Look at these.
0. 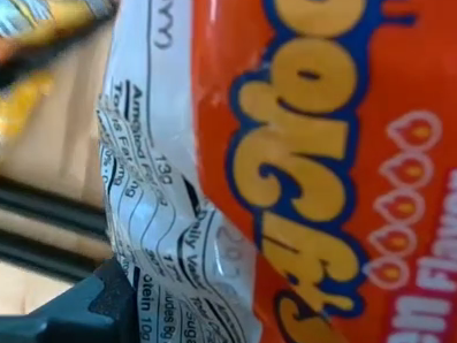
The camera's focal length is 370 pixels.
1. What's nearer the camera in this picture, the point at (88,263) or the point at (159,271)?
The point at (159,271)
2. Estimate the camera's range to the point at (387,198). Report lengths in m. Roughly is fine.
About 0.04m
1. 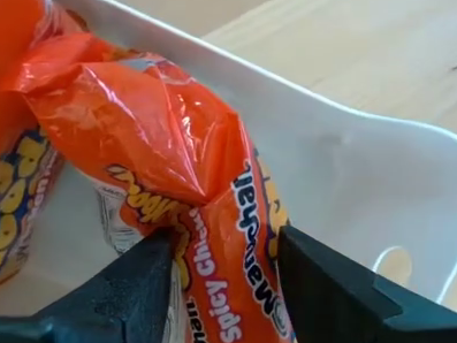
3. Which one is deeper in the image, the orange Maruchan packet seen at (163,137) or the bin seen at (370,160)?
The bin
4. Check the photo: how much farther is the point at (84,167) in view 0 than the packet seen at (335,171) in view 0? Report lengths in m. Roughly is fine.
About 0.23m
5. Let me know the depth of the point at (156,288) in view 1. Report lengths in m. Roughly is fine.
About 0.08m
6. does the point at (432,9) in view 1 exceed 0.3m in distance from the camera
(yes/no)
No
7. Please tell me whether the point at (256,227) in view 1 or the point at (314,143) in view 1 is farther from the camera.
The point at (314,143) in view 1
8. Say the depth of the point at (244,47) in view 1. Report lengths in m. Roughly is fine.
About 0.18m
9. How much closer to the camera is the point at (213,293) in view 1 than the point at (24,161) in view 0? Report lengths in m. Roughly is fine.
0.18m
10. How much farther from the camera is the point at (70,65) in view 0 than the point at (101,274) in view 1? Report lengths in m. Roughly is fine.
0.18m
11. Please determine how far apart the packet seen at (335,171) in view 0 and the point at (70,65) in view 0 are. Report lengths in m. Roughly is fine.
About 0.25m
